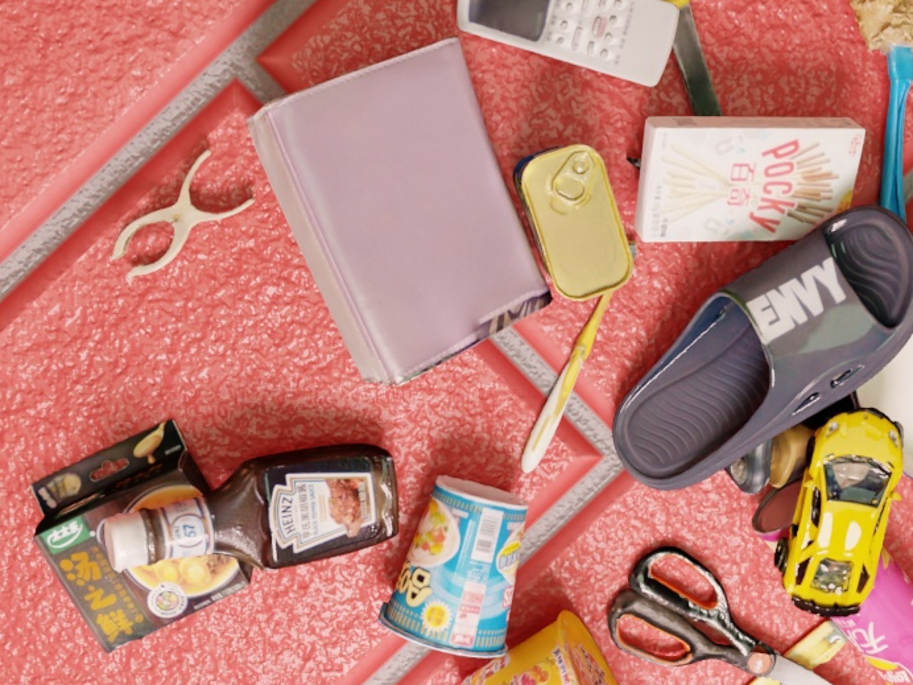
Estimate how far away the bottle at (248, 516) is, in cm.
83.4
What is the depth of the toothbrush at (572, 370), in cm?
89.7
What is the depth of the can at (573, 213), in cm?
84.3
